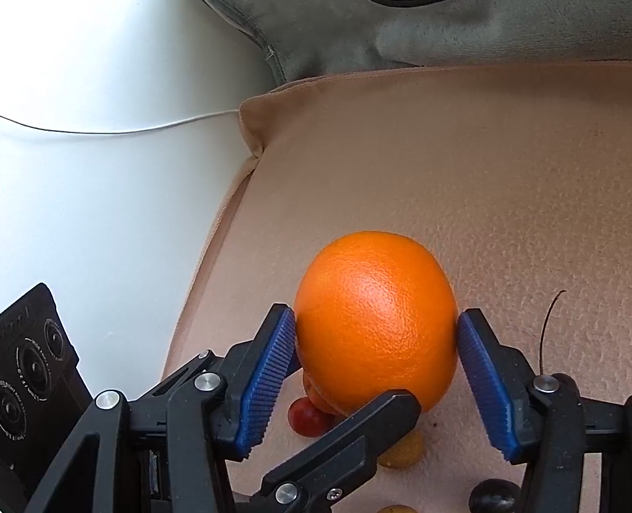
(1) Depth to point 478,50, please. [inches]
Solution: 6.6 in
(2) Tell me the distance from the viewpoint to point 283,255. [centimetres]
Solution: 27.7 cm
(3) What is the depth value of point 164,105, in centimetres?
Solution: 28.9 cm
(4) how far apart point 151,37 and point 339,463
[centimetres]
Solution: 34.7 cm
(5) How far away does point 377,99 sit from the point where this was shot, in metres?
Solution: 0.253 m
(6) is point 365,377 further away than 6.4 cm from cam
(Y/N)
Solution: Y
